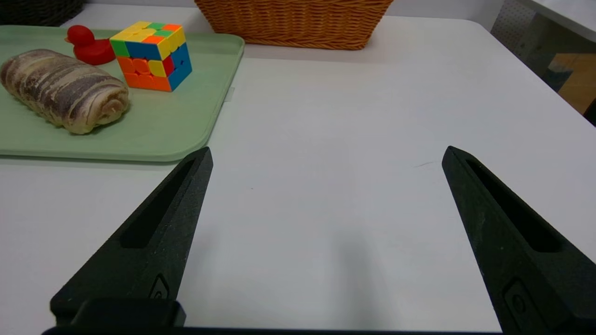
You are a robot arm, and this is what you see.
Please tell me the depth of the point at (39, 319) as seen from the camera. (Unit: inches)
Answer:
6.7in
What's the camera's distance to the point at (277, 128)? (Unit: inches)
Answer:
11.9in
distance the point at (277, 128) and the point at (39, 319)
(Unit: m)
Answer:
0.222m
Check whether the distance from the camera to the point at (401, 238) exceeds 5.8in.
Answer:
yes
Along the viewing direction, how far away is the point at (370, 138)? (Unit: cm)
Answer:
29.5cm
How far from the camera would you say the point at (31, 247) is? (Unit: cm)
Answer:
20.2cm
